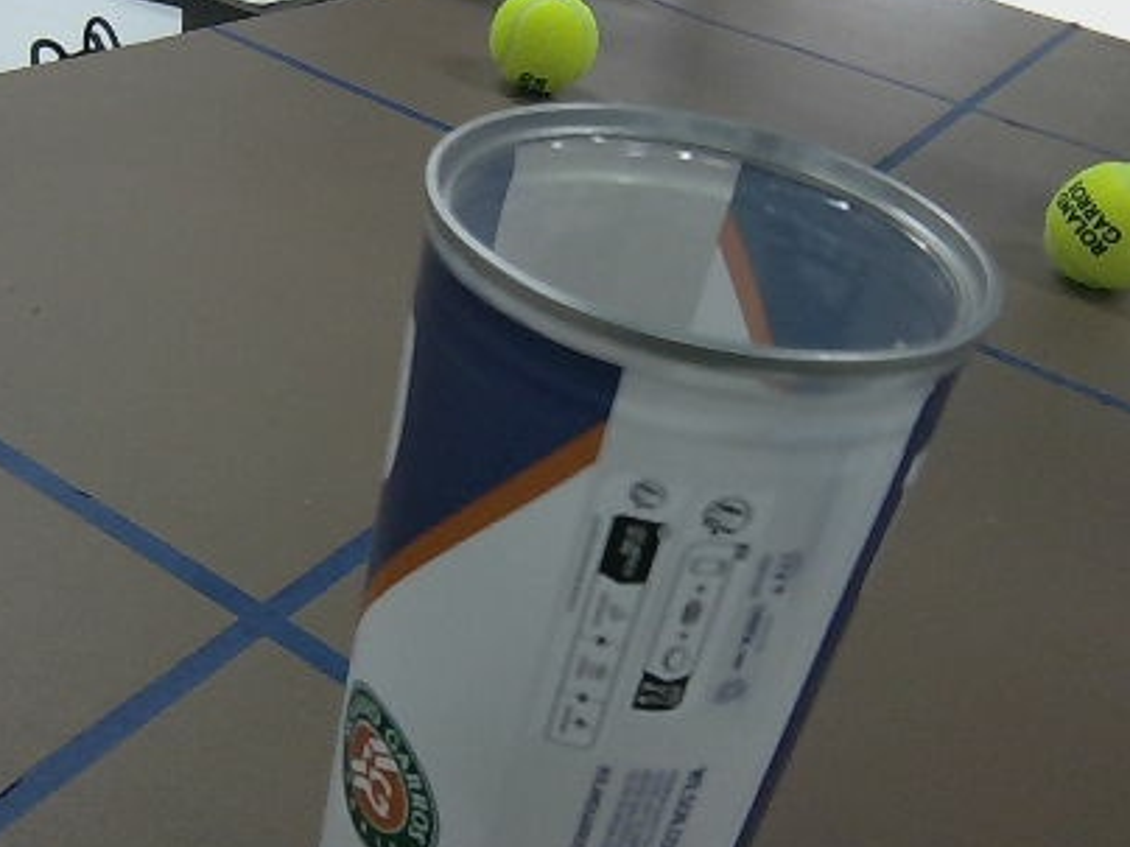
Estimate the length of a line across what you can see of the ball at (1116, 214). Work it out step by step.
Actual size ≈ 6.7 cm
Opposite edges: (1116, 163), (1116, 289)
Apparent size = 289 − 163 = 126 px
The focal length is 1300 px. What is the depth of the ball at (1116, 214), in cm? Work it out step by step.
Depth = focal length × actual size ÷ apparent size = 1300 × 6.7 ÷ 126 = 69.1 cm
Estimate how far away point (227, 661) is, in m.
0.38
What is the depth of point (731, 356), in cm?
14.3
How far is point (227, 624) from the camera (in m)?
0.40
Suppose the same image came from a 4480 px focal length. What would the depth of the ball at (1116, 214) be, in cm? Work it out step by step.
Depth = focal length × actual size ÷ apparent size = 4480 × 6.7 ÷ 126 = 238.2 cm
